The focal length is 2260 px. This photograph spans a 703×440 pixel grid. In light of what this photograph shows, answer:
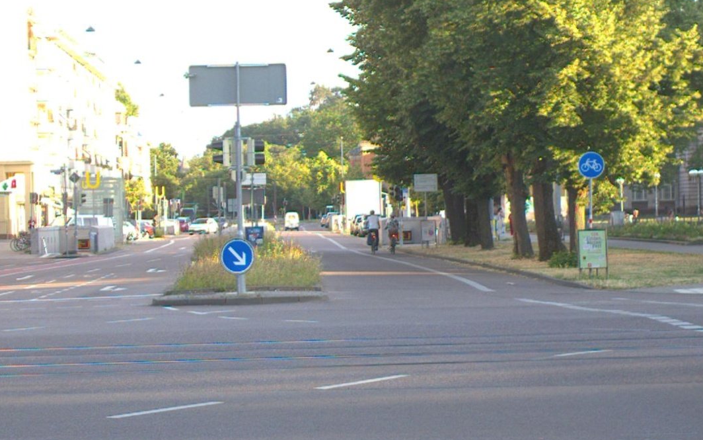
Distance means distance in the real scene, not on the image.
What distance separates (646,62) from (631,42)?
110 inches

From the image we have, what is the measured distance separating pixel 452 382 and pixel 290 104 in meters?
26.2

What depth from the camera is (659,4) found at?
6062 centimetres

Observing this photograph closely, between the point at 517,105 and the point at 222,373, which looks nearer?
the point at 222,373

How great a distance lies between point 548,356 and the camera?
23.3 meters

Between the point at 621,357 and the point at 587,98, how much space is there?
119 ft

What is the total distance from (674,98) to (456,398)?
138 ft

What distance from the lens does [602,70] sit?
186 feet

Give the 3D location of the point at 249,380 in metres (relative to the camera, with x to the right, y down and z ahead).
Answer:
(-0.94, 1.47, 20.89)

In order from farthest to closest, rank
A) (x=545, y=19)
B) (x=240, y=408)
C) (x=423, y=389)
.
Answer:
(x=545, y=19) > (x=423, y=389) > (x=240, y=408)

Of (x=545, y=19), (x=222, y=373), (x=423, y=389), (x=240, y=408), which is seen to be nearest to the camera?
(x=240, y=408)

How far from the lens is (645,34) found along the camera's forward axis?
5870 centimetres

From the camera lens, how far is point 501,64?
63185mm

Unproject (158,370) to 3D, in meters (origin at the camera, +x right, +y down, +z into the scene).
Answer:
(-1.93, 1.50, 22.63)

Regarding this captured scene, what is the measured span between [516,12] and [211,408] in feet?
137

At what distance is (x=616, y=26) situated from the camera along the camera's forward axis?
186 feet

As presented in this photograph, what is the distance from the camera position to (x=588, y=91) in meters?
57.6

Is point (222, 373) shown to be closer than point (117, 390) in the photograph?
No

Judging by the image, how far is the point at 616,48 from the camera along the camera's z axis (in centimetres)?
5652

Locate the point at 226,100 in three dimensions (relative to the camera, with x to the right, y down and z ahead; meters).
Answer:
(-2.54, -2.41, 46.25)

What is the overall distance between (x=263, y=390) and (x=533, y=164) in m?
55.0

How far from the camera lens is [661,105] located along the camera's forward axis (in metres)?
60.3

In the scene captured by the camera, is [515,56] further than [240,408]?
Yes
